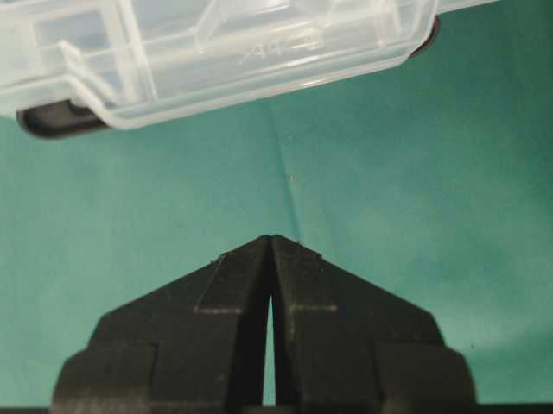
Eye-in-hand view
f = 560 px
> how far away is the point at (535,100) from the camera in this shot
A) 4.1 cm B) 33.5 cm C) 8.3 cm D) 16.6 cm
B) 33.5 cm
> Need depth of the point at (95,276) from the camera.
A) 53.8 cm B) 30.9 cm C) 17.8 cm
B) 30.9 cm
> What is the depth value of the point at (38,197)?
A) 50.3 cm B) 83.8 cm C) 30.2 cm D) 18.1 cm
C) 30.2 cm
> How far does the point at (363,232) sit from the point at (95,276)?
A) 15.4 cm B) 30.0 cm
A) 15.4 cm
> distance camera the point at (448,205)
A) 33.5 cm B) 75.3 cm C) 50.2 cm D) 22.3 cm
A) 33.5 cm
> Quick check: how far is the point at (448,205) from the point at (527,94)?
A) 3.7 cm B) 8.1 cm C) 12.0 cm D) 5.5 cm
B) 8.1 cm
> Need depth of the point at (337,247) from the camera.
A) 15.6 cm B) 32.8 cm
B) 32.8 cm
